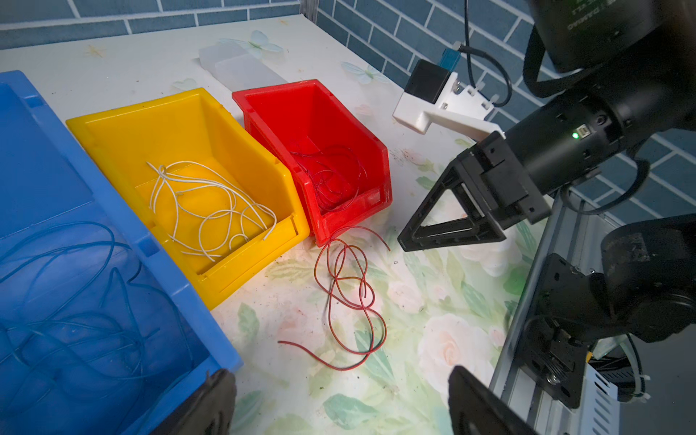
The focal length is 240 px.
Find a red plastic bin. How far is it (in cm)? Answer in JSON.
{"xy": [298, 120], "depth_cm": 33.4}
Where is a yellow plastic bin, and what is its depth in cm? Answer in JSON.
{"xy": [179, 127], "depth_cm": 25.6}
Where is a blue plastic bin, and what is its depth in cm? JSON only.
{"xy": [105, 357], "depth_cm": 18.7}
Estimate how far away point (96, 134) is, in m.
0.206
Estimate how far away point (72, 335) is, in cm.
18.9
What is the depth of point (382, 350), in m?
0.242
